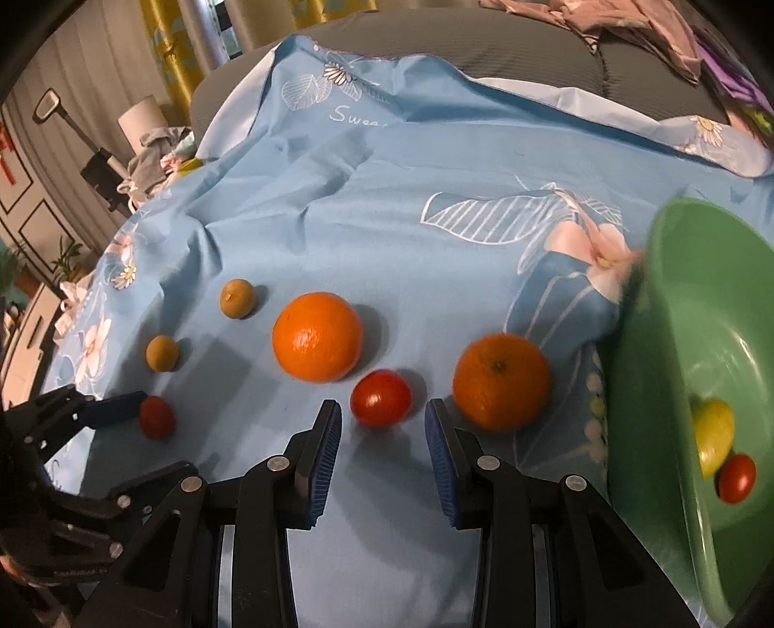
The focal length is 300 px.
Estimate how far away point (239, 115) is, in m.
0.38
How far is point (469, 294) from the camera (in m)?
0.16
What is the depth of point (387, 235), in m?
0.18
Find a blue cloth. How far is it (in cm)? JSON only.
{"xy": [463, 210], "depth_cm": 16.6}
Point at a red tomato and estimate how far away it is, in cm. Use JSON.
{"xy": [380, 402], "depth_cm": 12.1}
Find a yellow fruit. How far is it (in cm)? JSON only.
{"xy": [162, 351], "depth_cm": 16.6}
